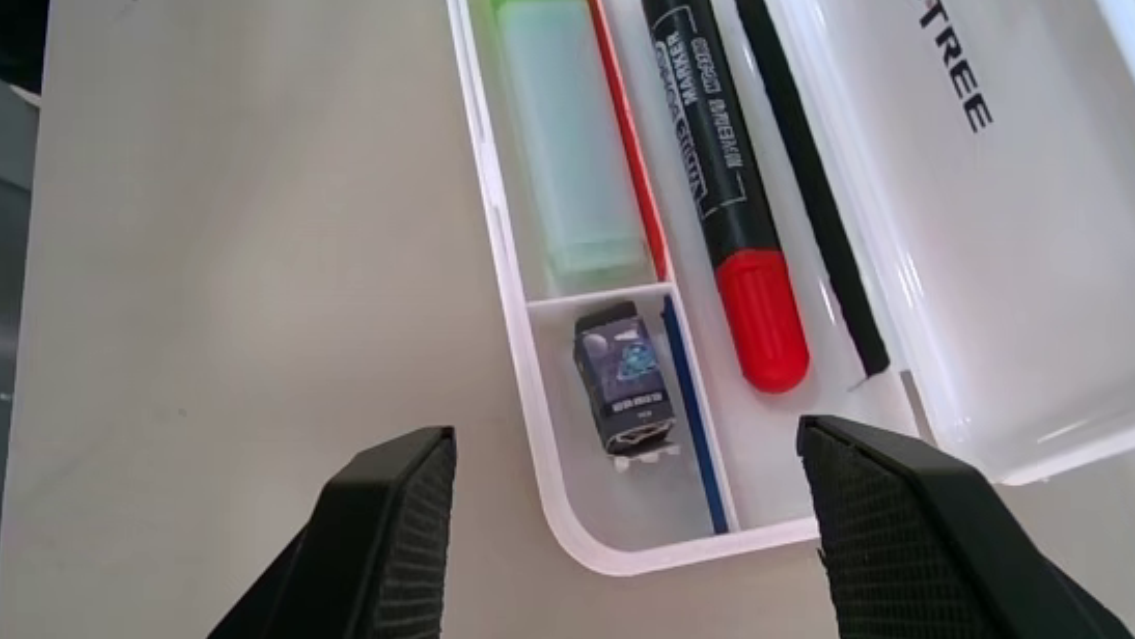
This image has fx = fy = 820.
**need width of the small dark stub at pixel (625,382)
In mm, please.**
17

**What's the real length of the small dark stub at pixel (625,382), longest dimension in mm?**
35

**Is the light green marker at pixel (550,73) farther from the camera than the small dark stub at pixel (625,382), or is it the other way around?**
light green marker

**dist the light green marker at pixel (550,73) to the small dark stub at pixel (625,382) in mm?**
93

